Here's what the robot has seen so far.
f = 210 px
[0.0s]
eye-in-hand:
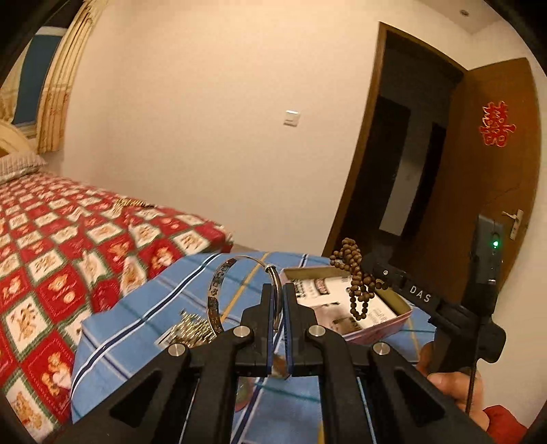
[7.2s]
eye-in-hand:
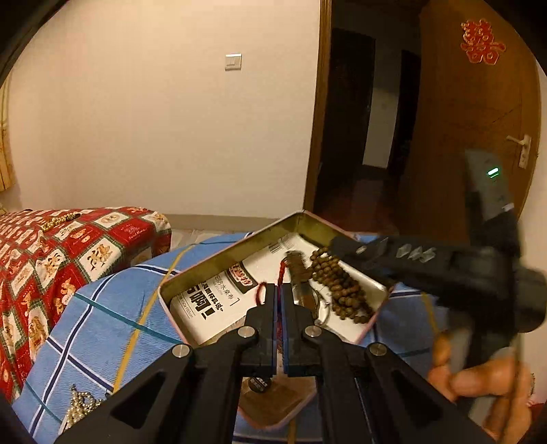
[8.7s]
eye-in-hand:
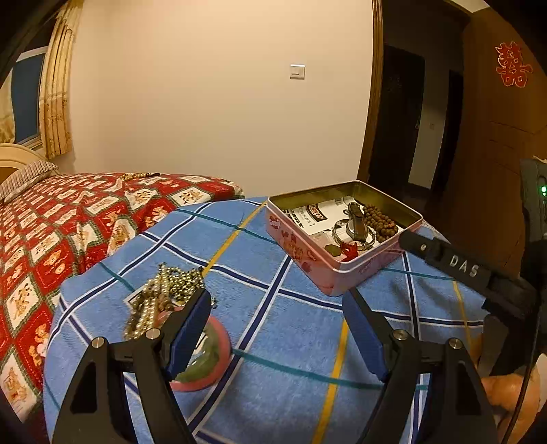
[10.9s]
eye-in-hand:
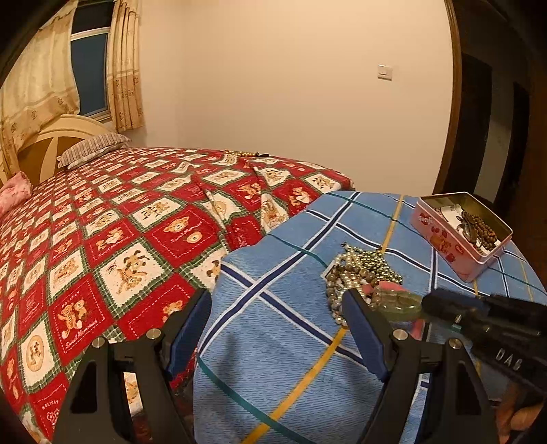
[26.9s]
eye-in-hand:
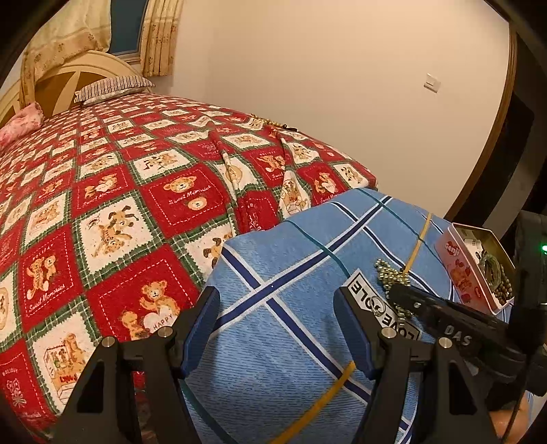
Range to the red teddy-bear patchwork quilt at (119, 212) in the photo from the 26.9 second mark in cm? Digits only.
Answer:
17.3
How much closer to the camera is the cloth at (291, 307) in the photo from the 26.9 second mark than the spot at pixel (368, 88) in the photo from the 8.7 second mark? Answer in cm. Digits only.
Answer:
77.0
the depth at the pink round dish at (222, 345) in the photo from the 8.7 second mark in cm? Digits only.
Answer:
13.9
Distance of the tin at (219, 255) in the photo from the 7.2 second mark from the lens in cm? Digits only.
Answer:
20.3
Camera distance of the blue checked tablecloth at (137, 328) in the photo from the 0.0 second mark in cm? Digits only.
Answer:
18.5
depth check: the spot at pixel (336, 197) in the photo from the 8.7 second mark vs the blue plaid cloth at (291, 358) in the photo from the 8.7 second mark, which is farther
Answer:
spot at pixel (336, 197) in the photo from the 8.7 second mark
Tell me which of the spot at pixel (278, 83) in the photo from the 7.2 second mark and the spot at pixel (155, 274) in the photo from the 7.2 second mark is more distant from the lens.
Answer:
spot at pixel (278, 83) in the photo from the 7.2 second mark
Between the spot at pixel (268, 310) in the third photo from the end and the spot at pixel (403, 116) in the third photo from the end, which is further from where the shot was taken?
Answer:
spot at pixel (403, 116) in the third photo from the end
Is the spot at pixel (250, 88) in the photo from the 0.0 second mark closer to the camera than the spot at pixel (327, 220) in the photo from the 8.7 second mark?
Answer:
no
